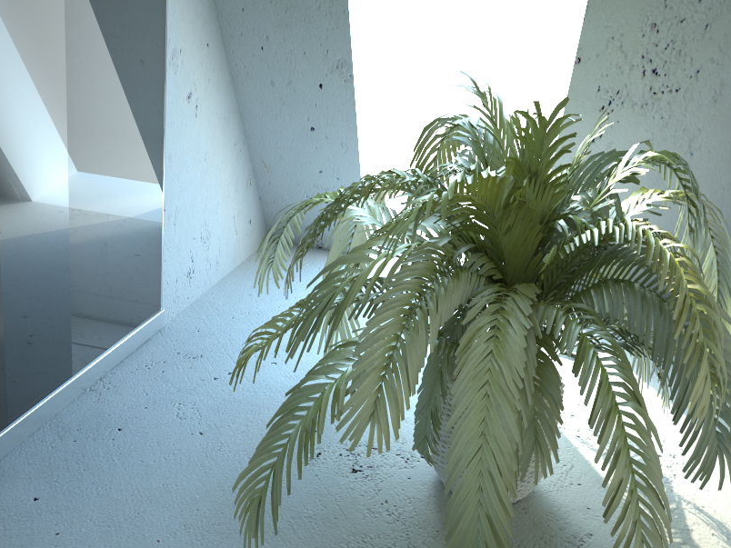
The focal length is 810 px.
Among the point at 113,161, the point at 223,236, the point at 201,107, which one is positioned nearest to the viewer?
the point at 113,161

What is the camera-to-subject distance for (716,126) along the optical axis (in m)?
2.37

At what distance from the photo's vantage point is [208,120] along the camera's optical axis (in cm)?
255

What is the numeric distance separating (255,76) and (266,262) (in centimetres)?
90

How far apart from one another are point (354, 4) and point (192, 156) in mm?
668

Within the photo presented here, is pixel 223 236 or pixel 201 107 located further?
pixel 223 236

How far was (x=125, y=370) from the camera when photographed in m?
2.18

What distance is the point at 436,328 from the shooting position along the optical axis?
1386 mm

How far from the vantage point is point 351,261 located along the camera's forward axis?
1.50 m

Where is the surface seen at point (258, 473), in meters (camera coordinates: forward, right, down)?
(1.35, -0.18, 0.33)

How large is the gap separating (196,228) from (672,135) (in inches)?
59.5

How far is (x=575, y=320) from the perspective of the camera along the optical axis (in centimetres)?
141

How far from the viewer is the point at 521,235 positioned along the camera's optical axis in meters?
1.54

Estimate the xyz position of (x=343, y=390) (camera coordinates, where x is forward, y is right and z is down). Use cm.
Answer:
(132, -4, 19)

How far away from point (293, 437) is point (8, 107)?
2.82 feet

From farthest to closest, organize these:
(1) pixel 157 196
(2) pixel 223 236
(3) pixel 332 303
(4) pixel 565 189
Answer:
(2) pixel 223 236 > (1) pixel 157 196 > (4) pixel 565 189 > (3) pixel 332 303

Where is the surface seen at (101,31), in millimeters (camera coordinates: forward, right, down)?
(1858, -600, -552)

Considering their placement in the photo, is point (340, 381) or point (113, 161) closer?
point (340, 381)

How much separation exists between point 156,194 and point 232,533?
1059mm

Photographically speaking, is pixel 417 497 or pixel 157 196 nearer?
pixel 417 497

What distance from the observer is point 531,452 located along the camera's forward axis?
4.78 ft

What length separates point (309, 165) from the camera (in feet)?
9.69

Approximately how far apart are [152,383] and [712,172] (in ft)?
5.93
